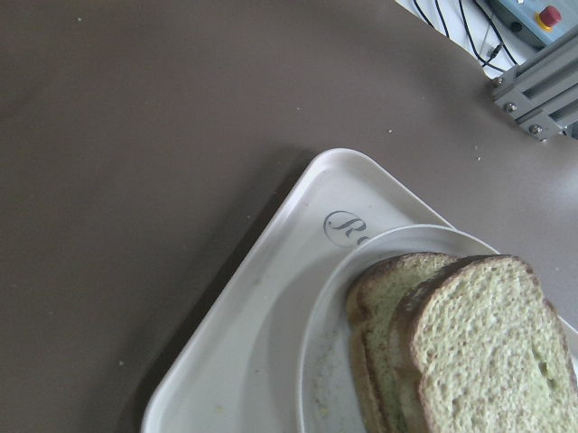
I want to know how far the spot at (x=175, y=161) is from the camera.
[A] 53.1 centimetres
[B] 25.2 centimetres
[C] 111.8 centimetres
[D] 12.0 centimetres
B
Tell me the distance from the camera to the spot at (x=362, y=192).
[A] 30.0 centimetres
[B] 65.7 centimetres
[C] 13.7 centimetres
A
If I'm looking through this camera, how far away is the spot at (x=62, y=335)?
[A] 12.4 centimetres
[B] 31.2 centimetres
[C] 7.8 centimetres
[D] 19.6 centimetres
D
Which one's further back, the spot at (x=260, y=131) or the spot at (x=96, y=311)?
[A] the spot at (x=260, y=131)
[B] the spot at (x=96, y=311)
A
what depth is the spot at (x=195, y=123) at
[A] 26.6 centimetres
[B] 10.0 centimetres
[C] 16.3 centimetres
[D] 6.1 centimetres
A
